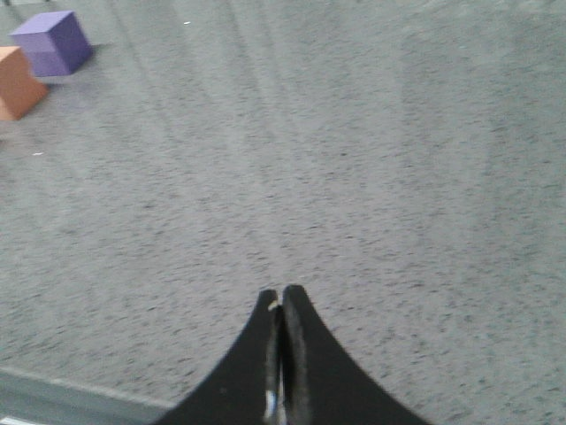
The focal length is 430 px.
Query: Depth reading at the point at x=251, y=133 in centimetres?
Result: 40.9 centimetres
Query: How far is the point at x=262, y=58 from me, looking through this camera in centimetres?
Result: 50.8 centimetres
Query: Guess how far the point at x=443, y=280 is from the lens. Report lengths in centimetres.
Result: 26.6 centimetres
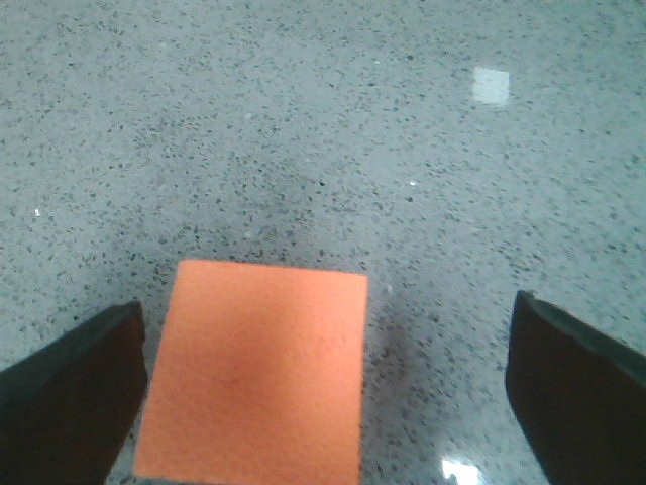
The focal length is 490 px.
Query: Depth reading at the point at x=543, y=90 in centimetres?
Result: 25.5 centimetres
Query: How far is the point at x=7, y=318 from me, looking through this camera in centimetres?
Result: 21.0 centimetres
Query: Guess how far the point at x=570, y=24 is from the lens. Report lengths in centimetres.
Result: 27.2 centimetres
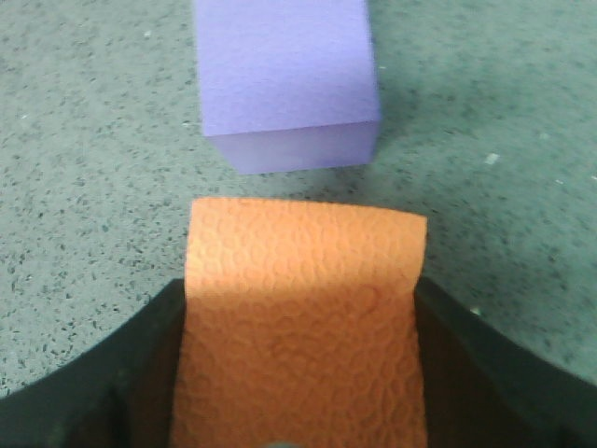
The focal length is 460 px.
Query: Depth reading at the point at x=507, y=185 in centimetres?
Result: 20.2 centimetres
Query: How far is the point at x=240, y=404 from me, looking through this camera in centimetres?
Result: 9.9 centimetres
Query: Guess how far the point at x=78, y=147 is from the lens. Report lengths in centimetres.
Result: 22.5 centimetres
